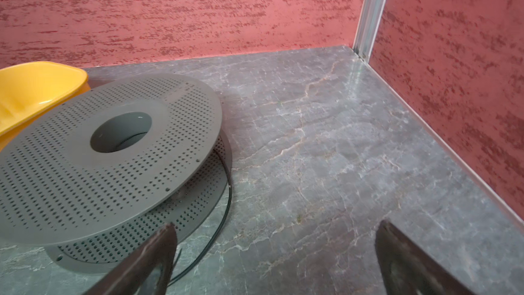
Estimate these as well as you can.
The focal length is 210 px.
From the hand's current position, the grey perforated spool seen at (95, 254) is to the left.
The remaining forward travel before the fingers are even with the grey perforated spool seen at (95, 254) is 54 mm.
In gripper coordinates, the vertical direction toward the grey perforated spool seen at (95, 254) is down.
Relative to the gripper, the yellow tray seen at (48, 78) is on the left.
